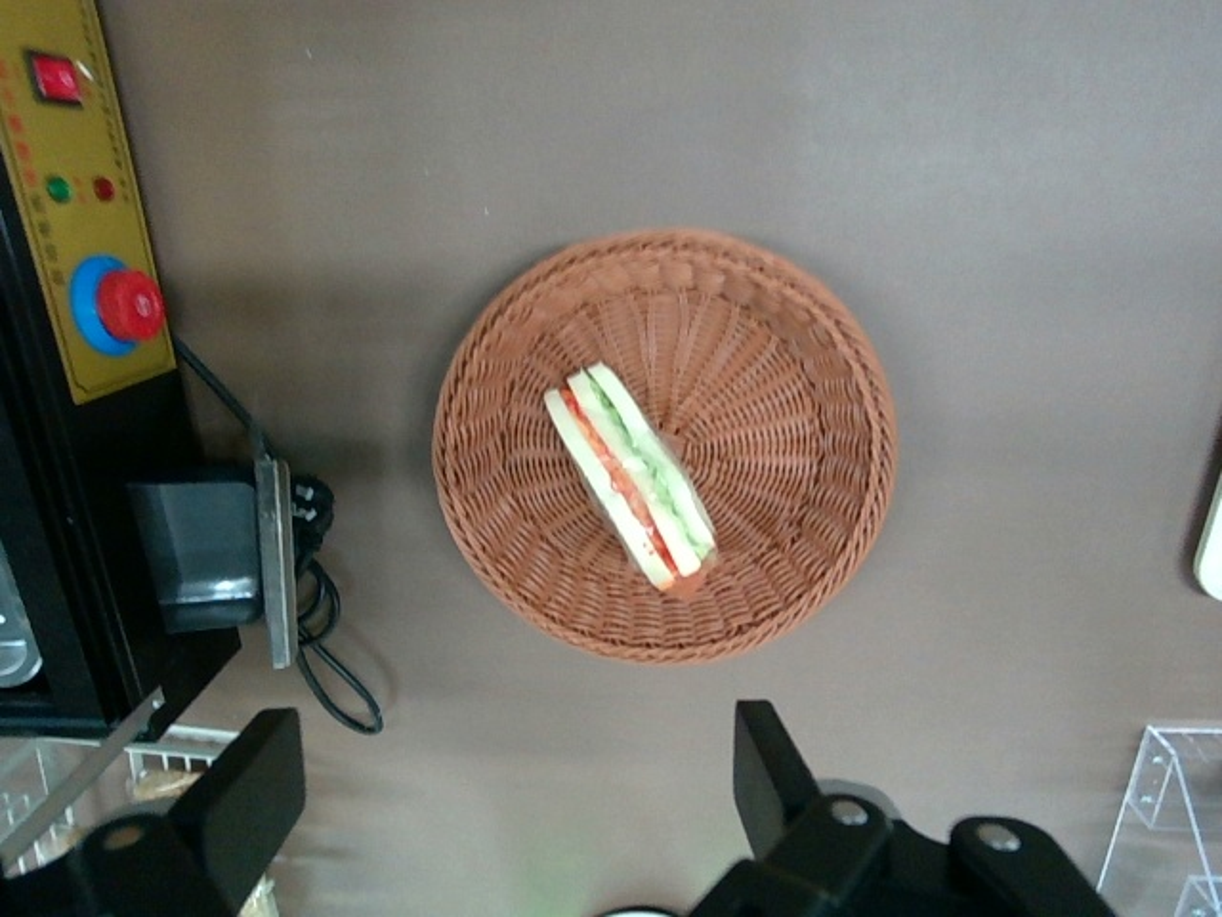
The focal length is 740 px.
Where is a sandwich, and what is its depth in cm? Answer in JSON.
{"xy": [631, 480], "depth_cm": 44.4}
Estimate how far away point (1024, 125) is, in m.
0.439
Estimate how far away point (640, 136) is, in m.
0.452
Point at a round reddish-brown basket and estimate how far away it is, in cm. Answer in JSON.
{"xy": [783, 383], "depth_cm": 49.0}
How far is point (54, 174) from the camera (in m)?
0.400
